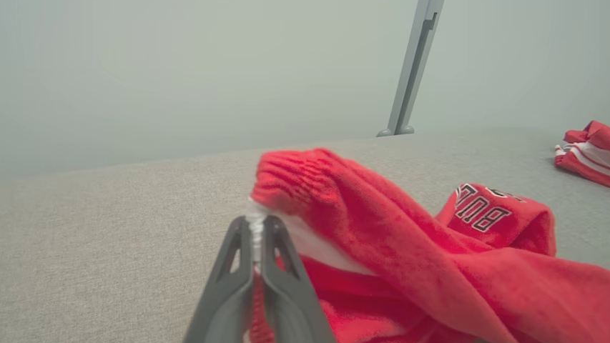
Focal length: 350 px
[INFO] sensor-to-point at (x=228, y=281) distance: 7.8 cm
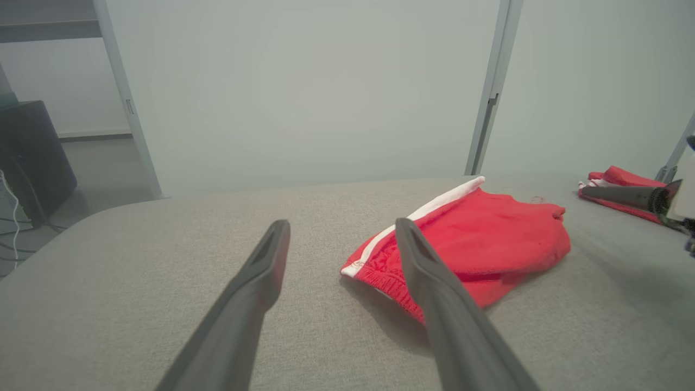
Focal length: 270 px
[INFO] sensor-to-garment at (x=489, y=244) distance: 28.8 cm
